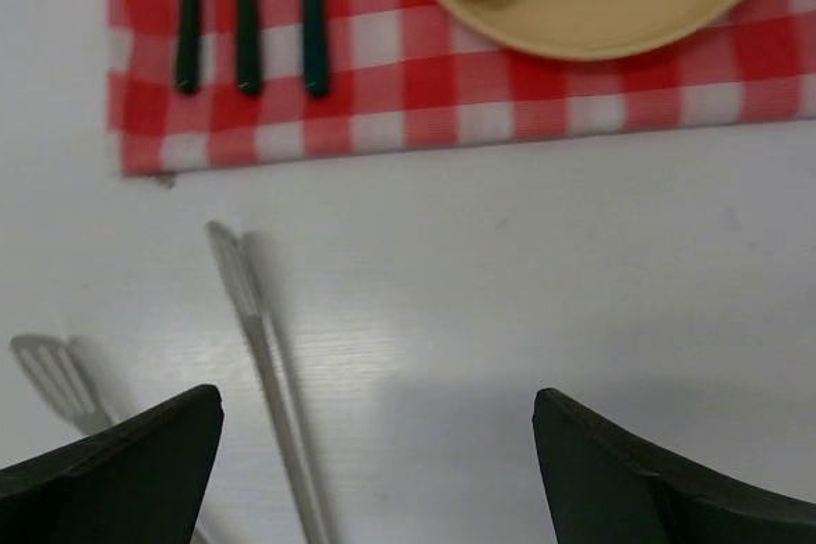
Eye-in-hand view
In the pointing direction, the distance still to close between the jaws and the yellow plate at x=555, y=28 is twenty-two centimetres.
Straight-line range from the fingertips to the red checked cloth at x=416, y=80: twenty-one centimetres.
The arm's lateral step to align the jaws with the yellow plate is nine centimetres right.
